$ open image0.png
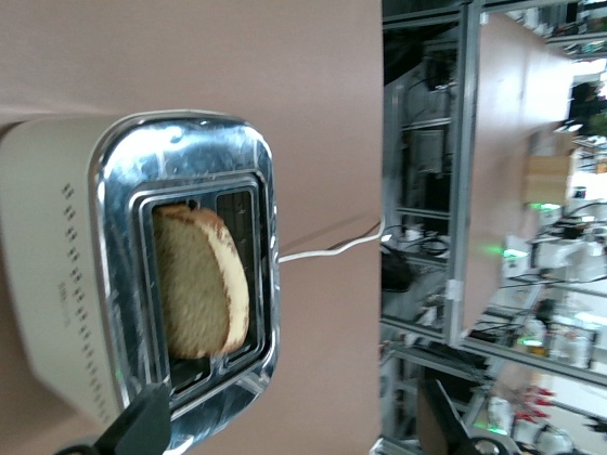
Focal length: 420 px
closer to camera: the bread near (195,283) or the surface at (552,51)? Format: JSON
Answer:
{"answer": "bread near (195,283)"}
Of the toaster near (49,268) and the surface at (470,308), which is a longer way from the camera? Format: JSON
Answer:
{"answer": "surface at (470,308)"}
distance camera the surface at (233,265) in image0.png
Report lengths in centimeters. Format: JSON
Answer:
{"answer_cm": 26.9}
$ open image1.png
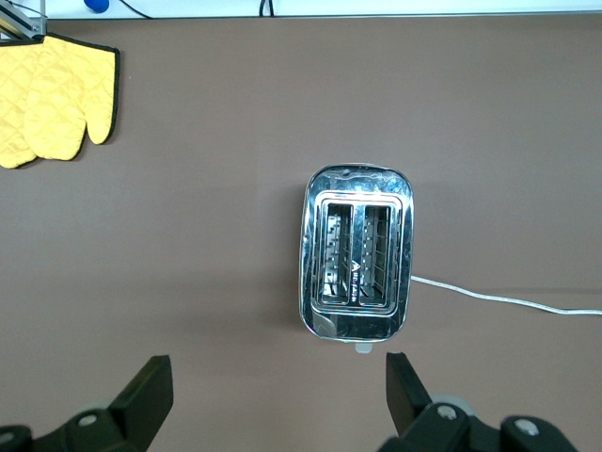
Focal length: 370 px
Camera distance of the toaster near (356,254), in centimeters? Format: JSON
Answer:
{"answer_cm": 50.0}
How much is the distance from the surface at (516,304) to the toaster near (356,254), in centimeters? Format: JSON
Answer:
{"answer_cm": 38.5}
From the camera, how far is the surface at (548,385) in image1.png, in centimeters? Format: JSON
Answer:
{"answer_cm": 67.6}
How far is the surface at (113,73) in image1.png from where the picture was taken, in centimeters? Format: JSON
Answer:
{"answer_cm": 67.9}
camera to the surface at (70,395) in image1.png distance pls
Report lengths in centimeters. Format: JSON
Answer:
{"answer_cm": 70.2}
